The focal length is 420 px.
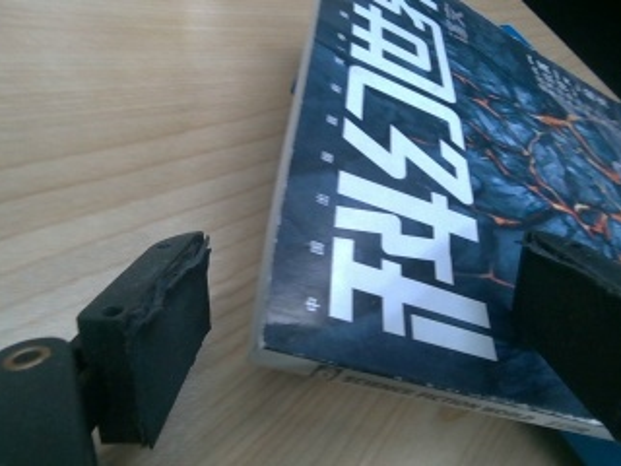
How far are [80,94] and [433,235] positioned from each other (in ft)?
0.408

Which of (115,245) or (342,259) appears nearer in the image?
(342,259)

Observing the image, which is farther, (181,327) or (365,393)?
(365,393)

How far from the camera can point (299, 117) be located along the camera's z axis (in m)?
0.108

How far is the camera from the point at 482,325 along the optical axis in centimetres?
8.6

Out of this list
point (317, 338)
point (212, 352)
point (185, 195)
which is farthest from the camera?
point (185, 195)

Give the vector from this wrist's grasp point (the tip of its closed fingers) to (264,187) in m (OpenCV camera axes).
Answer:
(-0.028, -0.025, 0.045)

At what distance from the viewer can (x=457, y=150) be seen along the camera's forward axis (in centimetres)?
12.9

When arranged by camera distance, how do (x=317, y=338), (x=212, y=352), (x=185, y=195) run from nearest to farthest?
(x=317, y=338)
(x=212, y=352)
(x=185, y=195)

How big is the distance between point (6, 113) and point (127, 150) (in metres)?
0.035

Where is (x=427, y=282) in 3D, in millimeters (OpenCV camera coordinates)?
(27, 11, 96)

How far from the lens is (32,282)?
0.108 metres

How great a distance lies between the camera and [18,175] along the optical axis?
0.120 meters

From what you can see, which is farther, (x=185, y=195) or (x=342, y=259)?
(x=185, y=195)

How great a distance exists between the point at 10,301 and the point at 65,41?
99mm

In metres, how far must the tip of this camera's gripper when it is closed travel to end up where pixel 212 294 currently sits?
0.045

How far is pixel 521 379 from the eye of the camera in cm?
8.6

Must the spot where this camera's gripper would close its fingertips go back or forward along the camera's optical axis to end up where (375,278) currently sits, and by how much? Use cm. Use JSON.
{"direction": "back", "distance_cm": 2.6}

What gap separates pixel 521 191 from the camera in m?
0.132

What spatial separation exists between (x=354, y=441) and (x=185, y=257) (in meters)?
0.078

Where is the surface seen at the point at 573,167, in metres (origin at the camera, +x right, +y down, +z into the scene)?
(0.100, -0.025, 0.158)

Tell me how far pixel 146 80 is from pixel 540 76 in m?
0.176

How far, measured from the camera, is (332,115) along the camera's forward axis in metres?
0.113

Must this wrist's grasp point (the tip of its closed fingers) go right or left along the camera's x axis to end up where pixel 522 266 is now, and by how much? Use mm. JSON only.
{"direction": "right", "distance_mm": 33}

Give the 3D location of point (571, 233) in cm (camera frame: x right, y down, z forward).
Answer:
(7.7, 0.0, 12.3)

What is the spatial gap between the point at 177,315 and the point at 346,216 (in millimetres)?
42

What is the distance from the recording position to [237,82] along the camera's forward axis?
18.1 cm
